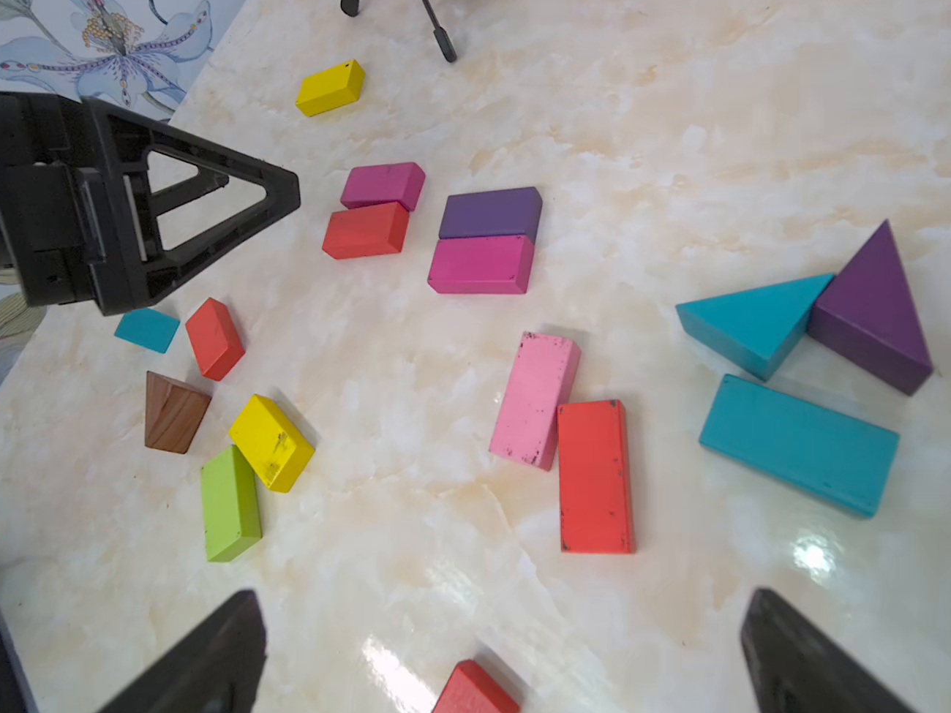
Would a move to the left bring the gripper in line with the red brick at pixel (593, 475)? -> no
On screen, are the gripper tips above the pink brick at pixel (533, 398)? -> no
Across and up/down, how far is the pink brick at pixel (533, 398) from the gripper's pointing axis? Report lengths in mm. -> right by 14, then down by 42
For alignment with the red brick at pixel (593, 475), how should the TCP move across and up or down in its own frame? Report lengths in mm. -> right by 39, then down by 56
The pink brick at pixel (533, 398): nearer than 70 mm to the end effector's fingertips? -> no
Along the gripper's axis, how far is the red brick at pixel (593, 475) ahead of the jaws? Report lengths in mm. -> 106
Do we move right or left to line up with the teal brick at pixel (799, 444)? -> right
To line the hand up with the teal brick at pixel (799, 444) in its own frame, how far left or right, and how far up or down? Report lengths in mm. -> right by 112, then down by 26
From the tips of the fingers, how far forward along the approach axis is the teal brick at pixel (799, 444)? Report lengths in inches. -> 3.5
